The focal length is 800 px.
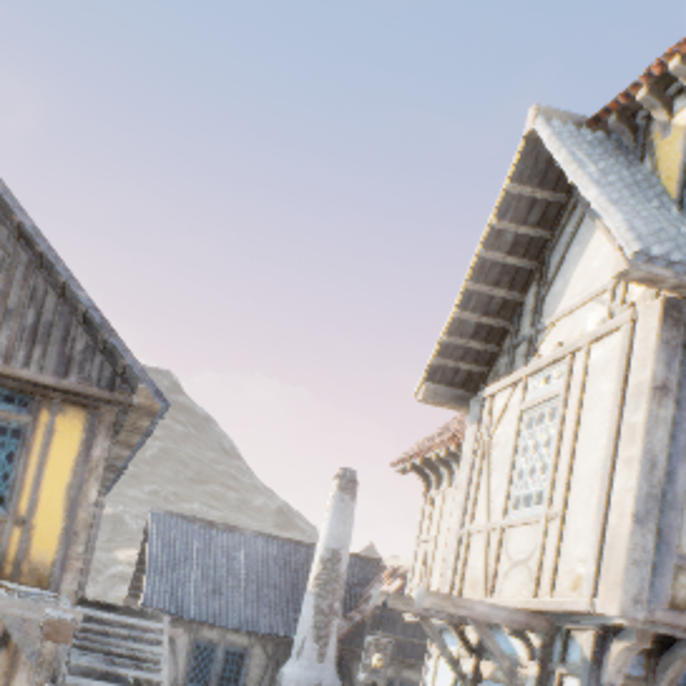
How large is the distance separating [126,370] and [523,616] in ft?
19.6

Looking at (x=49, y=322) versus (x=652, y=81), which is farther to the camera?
(x=49, y=322)

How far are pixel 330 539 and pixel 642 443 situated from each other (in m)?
15.4

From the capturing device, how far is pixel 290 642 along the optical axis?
22131mm

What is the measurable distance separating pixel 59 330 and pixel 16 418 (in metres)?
1.38

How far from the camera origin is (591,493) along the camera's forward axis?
8.40 metres

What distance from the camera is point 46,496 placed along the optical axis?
10564 millimetres

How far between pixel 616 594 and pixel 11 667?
7.51 meters

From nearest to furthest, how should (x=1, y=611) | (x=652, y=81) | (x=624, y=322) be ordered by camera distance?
(x=1, y=611)
(x=624, y=322)
(x=652, y=81)

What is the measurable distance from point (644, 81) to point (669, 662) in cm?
623

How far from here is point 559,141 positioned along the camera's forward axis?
1037 cm

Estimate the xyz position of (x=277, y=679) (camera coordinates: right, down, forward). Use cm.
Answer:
(-177, 934, 2110)

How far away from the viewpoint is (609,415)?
335 inches

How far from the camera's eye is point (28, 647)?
7231 millimetres

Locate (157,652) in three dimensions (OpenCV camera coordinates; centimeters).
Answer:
(-317, 530, 1282)

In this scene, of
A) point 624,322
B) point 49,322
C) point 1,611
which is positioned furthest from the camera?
point 49,322

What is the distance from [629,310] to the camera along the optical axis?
8782 millimetres

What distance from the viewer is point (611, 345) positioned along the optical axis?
29.4 feet

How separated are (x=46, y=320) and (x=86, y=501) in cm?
261

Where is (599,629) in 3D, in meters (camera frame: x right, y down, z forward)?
(2.38, 2.76, 7.86)

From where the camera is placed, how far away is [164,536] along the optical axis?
911 inches

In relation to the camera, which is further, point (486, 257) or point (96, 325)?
point (486, 257)

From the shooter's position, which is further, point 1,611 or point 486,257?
point 486,257
